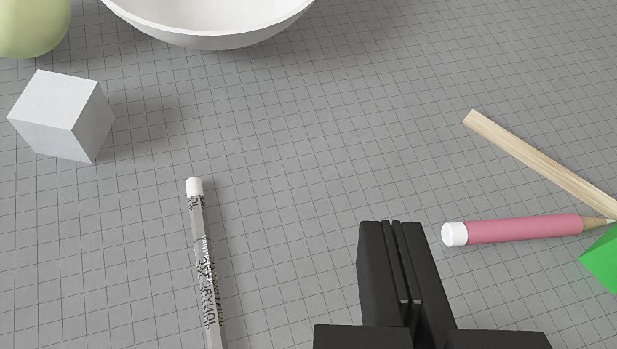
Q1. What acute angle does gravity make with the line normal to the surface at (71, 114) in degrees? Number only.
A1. 0

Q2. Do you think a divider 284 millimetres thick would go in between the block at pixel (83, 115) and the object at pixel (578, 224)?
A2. no

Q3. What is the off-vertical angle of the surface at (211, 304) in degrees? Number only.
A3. 89

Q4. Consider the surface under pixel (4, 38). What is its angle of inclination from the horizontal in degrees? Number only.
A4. 88

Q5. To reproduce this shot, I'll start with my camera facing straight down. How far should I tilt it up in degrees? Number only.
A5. 30

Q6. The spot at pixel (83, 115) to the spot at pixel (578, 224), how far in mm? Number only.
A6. 234

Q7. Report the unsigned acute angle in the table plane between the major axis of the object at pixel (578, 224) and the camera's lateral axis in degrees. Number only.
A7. 7

